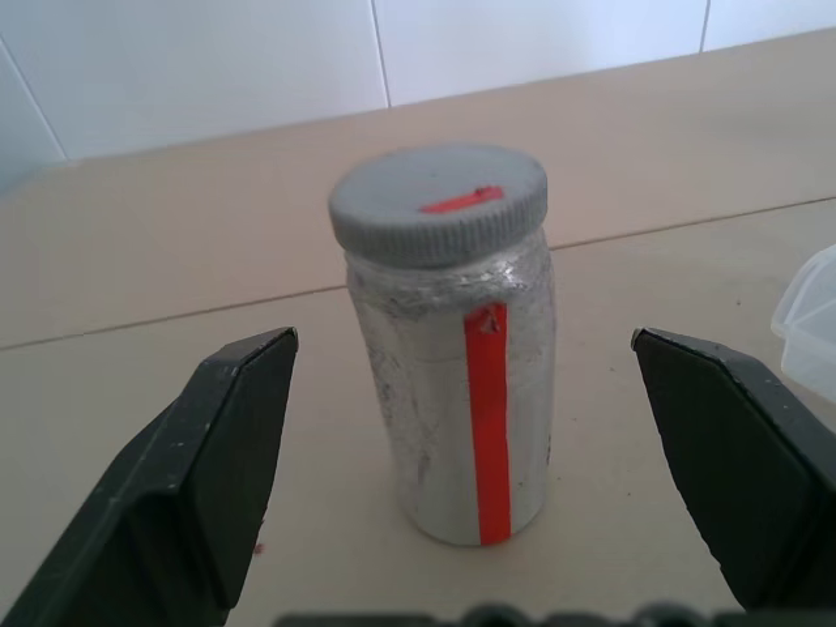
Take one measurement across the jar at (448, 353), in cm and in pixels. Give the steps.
Real size ~ 12.0 cm
Edges: (434, 145), (462, 545)
Apparent size = sqrt((462 - 434)**2 + (545 - 145)**2) = 401 px
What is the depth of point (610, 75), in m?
0.62
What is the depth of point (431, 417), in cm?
13.4
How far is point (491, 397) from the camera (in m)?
0.13
